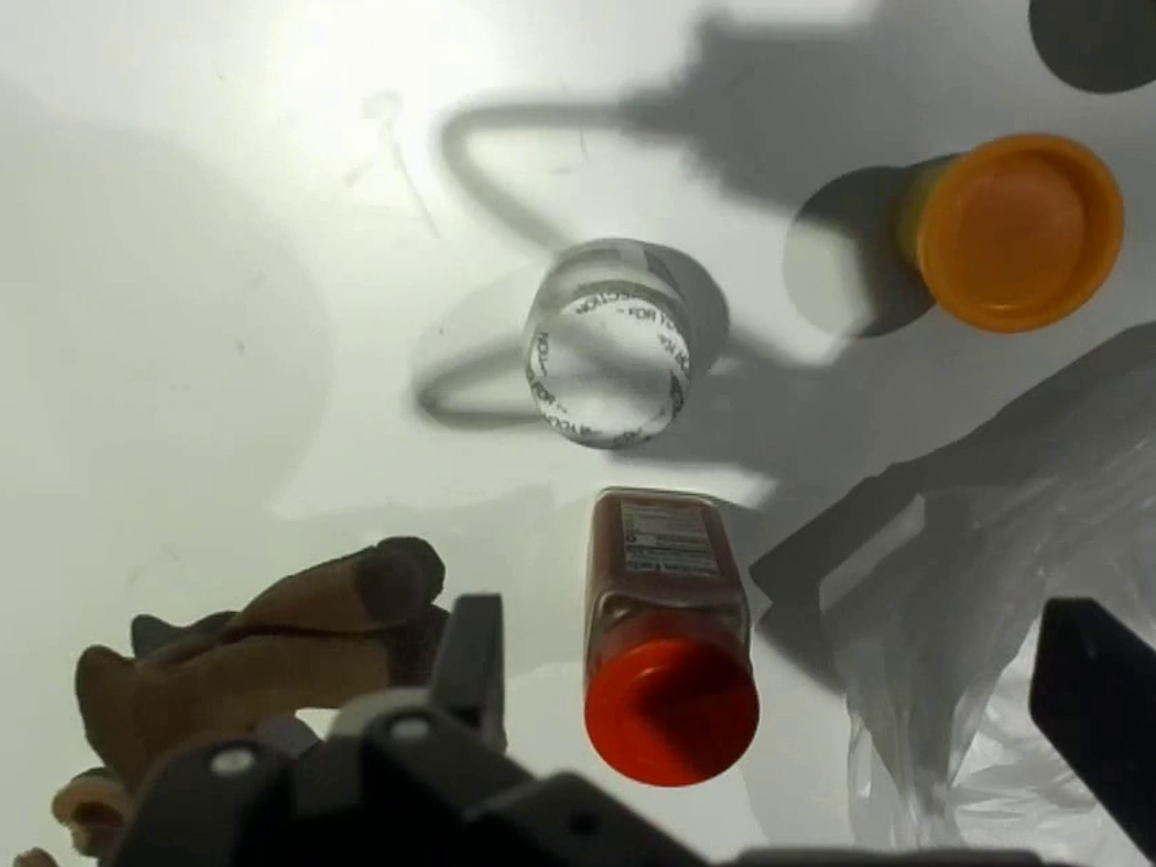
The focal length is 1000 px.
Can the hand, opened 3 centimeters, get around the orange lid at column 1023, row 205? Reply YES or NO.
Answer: NO
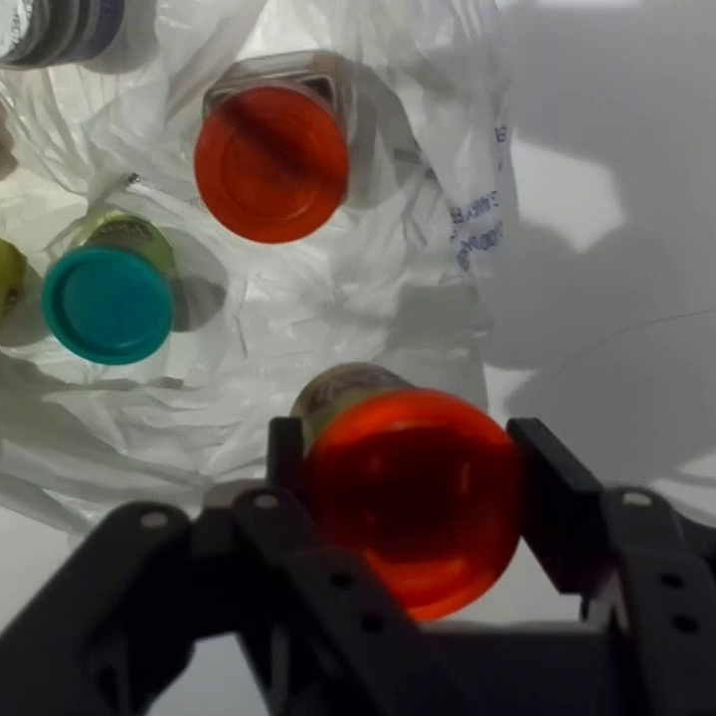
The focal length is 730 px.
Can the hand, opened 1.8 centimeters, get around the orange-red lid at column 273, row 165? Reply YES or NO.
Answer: NO
